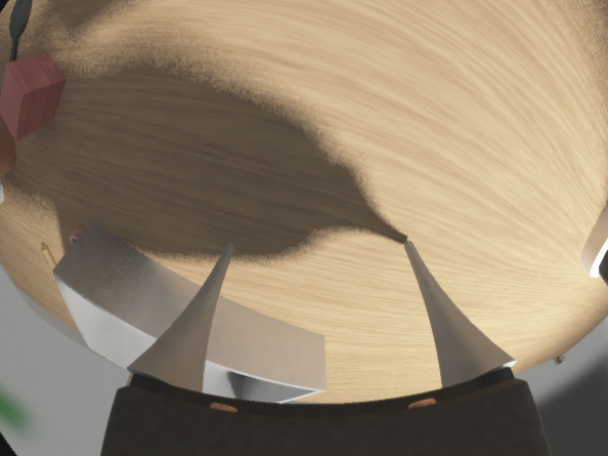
teleop check: sideways distance from claw to the tray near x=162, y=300 (inches)? Leave out the unit. Count right as positive.
Answer: -3.1
